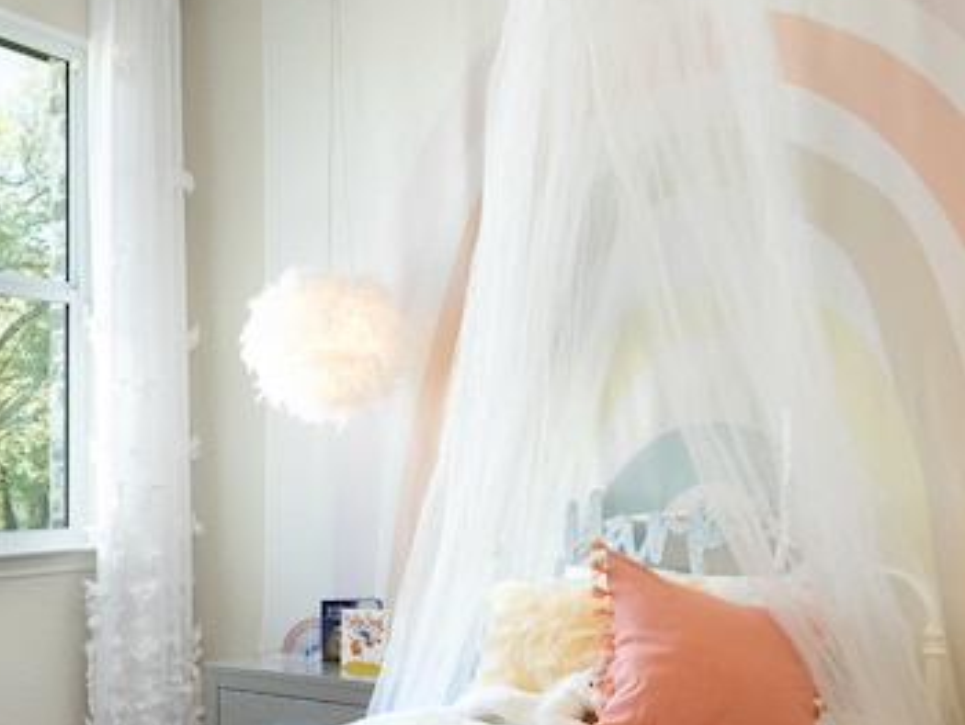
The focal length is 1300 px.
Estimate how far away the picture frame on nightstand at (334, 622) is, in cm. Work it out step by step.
Opposite edges: (337, 598), (337, 664)
True size ≈ 20.2 cm
Apparent size = 664 − 598 = 66 px
Depth = focal length × true size / apparent size = 1300 × 20.2 / 66 = 397.9 cm
